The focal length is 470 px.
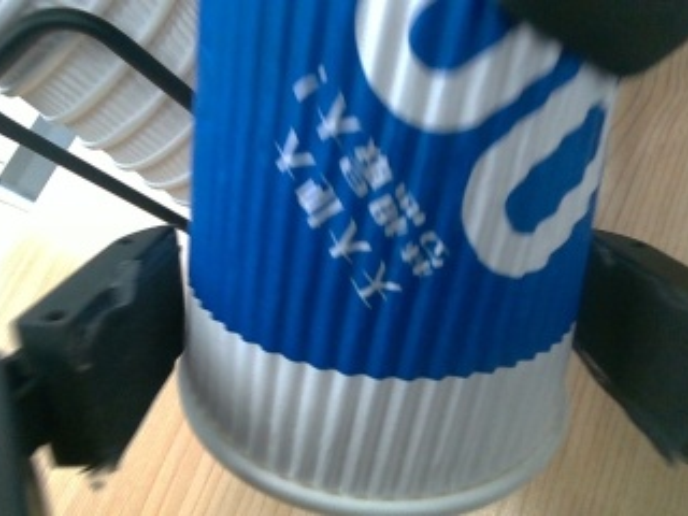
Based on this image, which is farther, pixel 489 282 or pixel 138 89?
pixel 138 89

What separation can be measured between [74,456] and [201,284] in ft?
0.099

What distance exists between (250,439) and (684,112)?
160mm

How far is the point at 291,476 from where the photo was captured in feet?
0.230

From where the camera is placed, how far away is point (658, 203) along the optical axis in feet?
0.455

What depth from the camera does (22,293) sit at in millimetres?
387

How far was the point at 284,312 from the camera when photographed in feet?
0.208

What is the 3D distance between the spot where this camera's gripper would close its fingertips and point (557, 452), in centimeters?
7.1

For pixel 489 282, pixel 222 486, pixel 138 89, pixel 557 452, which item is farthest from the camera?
pixel 222 486

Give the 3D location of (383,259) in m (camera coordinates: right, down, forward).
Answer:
(0.005, 0.000, 0.058)

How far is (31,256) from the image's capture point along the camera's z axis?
41.1cm

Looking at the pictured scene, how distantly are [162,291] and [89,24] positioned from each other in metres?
0.095

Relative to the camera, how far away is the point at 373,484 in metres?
0.068

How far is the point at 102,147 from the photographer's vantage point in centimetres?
17.4

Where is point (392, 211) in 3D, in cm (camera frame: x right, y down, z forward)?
(0.6, -0.6, 5.6)

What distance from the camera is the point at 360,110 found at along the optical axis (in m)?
0.053

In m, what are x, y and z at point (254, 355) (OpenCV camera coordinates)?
(-0.013, 0.014, 0.067)

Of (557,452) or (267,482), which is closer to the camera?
(267,482)

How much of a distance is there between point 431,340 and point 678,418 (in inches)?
1.45

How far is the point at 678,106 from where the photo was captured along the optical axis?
147 millimetres

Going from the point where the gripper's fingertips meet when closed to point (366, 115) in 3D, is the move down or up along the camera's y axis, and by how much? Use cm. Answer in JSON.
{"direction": "up", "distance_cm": 1.8}

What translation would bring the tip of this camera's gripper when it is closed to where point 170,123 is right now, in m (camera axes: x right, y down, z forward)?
(-0.072, -0.050, 0.055)

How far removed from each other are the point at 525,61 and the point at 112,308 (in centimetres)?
6.3

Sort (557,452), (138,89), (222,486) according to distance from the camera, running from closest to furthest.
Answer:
(557,452) → (138,89) → (222,486)

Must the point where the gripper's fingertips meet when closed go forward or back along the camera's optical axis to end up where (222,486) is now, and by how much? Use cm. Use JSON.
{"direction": "forward", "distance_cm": 7.4}

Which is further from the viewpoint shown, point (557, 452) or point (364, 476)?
point (557, 452)
